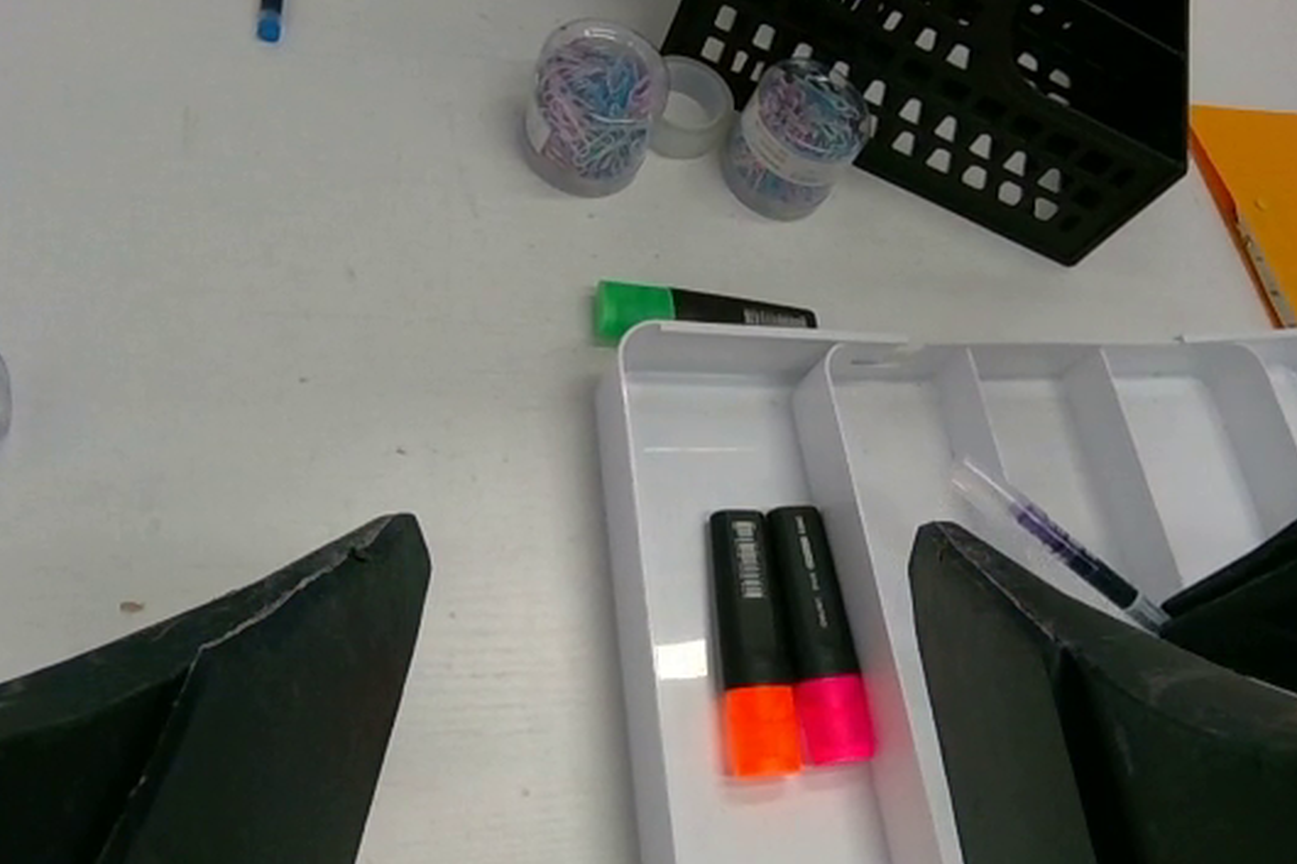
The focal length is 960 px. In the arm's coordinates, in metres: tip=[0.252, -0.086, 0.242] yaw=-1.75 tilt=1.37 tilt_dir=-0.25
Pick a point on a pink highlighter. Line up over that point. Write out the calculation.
Pink highlighter: pixel (828, 693)
Going straight down, the gripper lands at: (465, 755)
Offset right in the image ~ 0.134 m
Offset up in the image ~ 0.028 m
Image right, in the arm's axes = (cos(yaw), sin(yaw)) = (cos(-1.75), sin(-1.75)) = (-0.178, -0.984)
Image up, in the arm's axes = (-sin(yaw), cos(yaw)) = (0.984, -0.178)
Move = offset right * image right + offset up * image up = 0.134 * (-0.178, -0.984) + 0.028 * (0.984, -0.178) = (0.004, -0.137) m
New position = tip + move = (0.252, -0.086) + (0.004, -0.137) = (0.256, -0.223) m
Length of the move = sqrt(0.004**2 + (-0.137)**2) = 0.137 m
Lined up to begin with (within 0.02 m)? 0.137 >= 0.02, so no
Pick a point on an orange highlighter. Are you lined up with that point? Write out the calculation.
Orange highlighter: pixel (752, 642)
Going straight down, the gripper lands at: (465, 755)
Offset right in the image ~ 0.102 m
Offset up in the image ~ 0.046 m
Image right, in the arm's axes = (cos(yaw), sin(yaw)) = (cos(-1.75), sin(-1.75)) = (-0.178, -0.984)
Image up, in the arm's axes = (-sin(yaw), cos(yaw)) = (0.984, -0.178)
Move = offset right * image right + offset up * image up = 0.102 * (-0.178, -0.984) + 0.046 * (0.984, -0.178) = (0.027, -0.109) m
New position = tip + move = (0.252, -0.086) + (0.027, -0.109) = (0.279, -0.195) m
Length of the move = sqrt(0.027**2 + (-0.109)**2) = 0.112 m
Lined up (within 0.02 m)? 0.112 >= 0.02, so no
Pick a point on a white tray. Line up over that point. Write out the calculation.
White tray: pixel (1170, 454)
Going straight down, the gripper lands at: (465, 755)
Offset right in the image ~ 0.346 m
Offset up in the image ~ 0.170 m
Image right, in the arm's axes = (cos(yaw), sin(yaw)) = (cos(-1.75), sin(-1.75)) = (-0.178, -0.984)
Image up, in the arm's axes = (-sin(yaw), cos(yaw)) = (0.984, -0.178)
Move = offset right * image right + offset up * image up = 0.346 * (-0.178, -0.984) + 0.170 * (0.984, -0.178) = (0.106, -0.371) m
New position = tip + move = (0.252, -0.086) + (0.106, -0.371) = (0.358, -0.457) m
Length of the move = sqrt(0.106**2 + (-0.371)**2) = 0.386 m
Lined up to begin with (within 0.02 m)? 0.386 >= 0.02, so no
